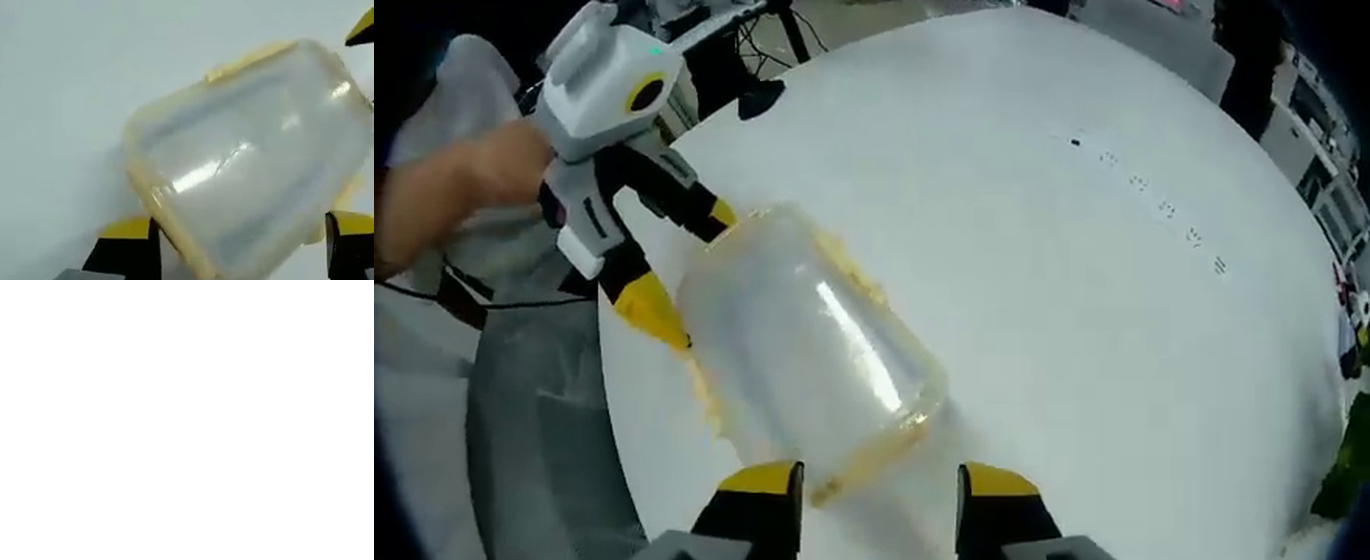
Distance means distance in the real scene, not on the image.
What's the straight distance from the point at (362, 172) over to the point at (166, 86)?
Around 234 millimetres
How much distance lies between the point at (91, 236) and the point at (330, 221), point to point?
Around 153 millimetres
Tell me the distance from the camera to the point at (117, 141).
Around 184 millimetres
Check whether the distance from the camera to the point at (330, 221) exceeds 50 millimetres.
Yes
What's the depth of the point at (91, 236) in this frame?
Around 160 millimetres
